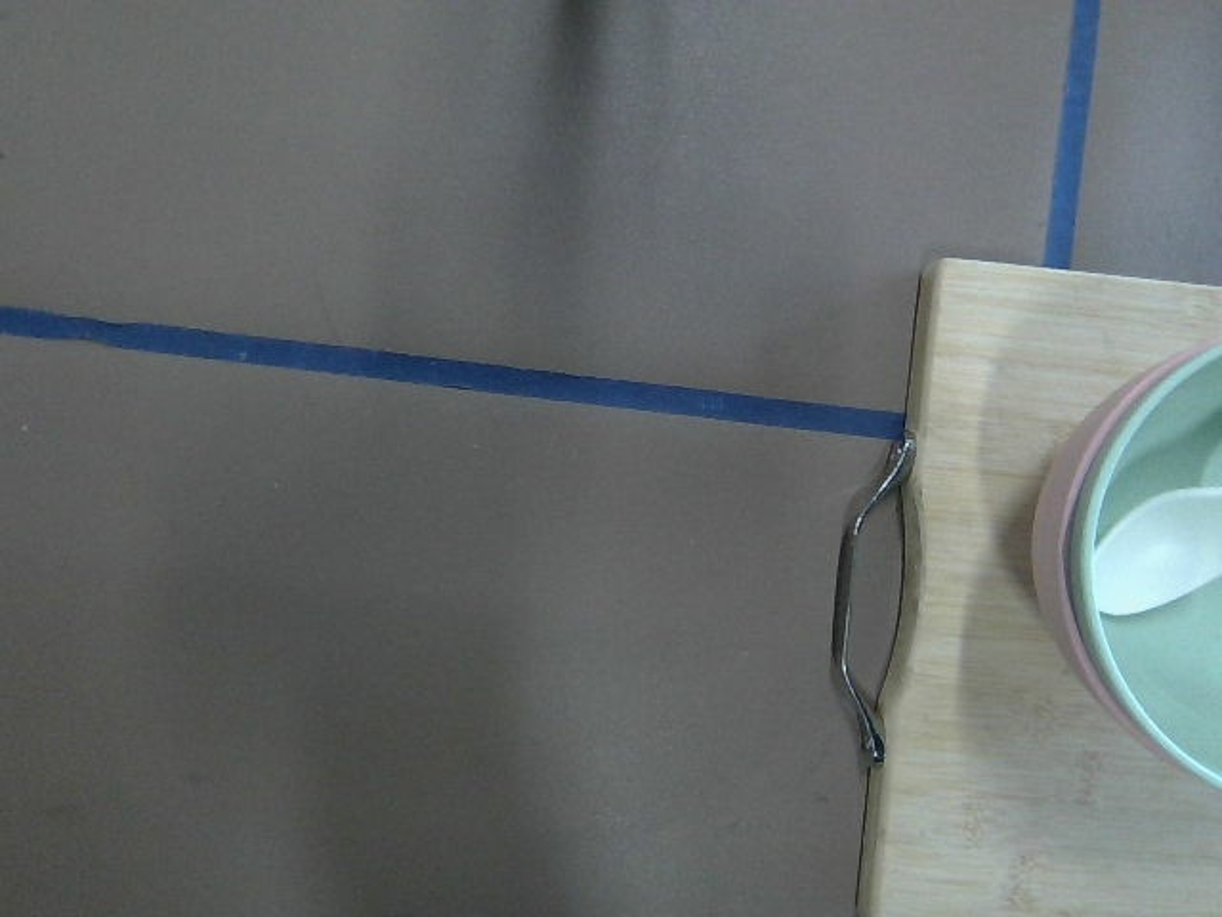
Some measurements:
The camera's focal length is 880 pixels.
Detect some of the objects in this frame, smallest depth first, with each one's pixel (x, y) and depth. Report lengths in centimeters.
1. white spoon: [1169, 547]; 27.7 cm
2. wooden tray: [1003, 786]; 31.0 cm

